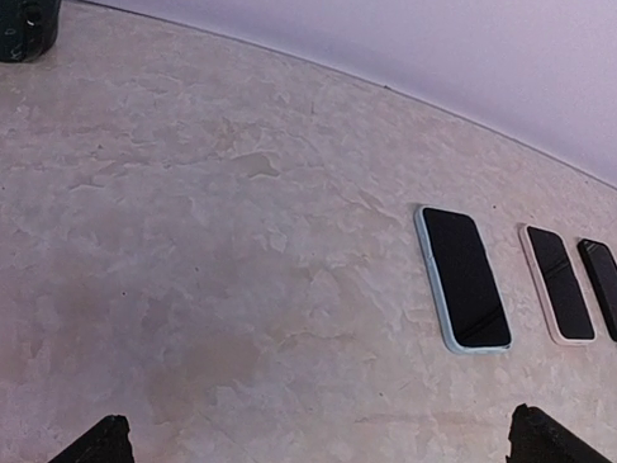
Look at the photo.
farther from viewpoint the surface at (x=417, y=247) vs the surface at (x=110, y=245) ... the surface at (x=417, y=247)
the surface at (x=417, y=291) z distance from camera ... 37.8 centimetres
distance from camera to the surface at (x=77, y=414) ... 22.3 centimetres
